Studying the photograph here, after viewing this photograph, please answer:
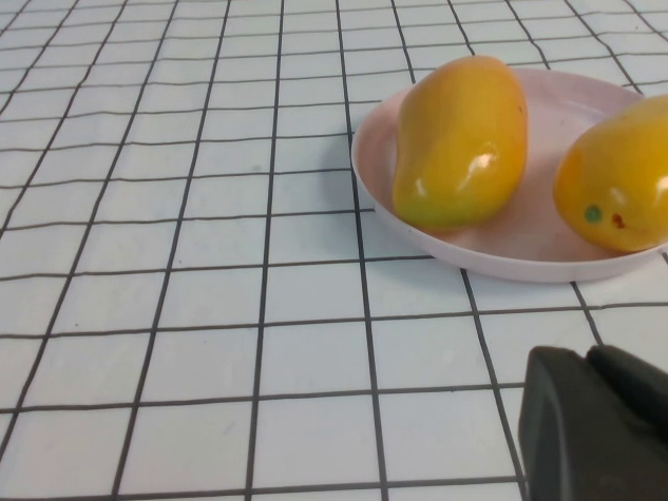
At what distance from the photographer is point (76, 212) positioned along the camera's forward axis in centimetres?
35.7

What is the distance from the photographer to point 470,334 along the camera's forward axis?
11.07 inches

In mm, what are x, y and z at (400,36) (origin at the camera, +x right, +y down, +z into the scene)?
(53, -171, 518)

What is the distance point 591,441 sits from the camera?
0.08 meters

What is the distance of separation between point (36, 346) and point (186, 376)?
0.07 meters

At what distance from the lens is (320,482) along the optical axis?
231 mm

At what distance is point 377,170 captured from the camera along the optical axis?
14.35 inches

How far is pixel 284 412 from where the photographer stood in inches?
9.98

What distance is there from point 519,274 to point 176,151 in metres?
0.23

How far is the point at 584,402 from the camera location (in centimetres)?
9.0

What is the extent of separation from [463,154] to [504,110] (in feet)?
0.12

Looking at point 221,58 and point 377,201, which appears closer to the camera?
point 377,201

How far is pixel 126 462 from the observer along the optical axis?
0.24 meters

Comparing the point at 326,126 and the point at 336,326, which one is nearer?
the point at 336,326

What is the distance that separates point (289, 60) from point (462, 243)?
241mm

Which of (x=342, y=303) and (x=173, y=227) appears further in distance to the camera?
(x=173, y=227)

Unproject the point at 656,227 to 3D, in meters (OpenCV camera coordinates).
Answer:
(0.135, -0.010, 0.270)

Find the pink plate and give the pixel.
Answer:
[502,251]
